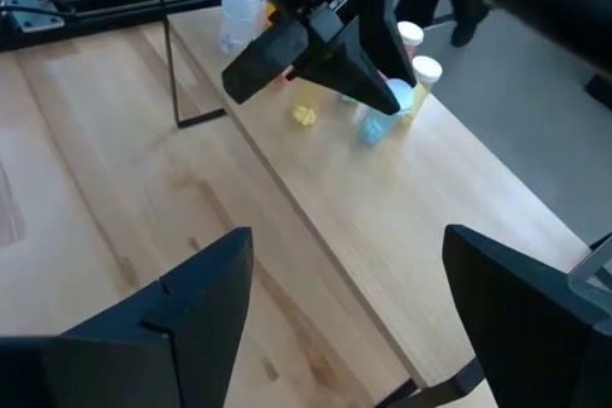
Where does the yellowish bottle @ column 427, row 66 sit, left or right, with respect to the gripper?

Right

Project the fingertip-to-yellowish bottle @ column 427, row 66 vector onto the approach axis: how long is it? (Unit: millimetres)

252 millimeters

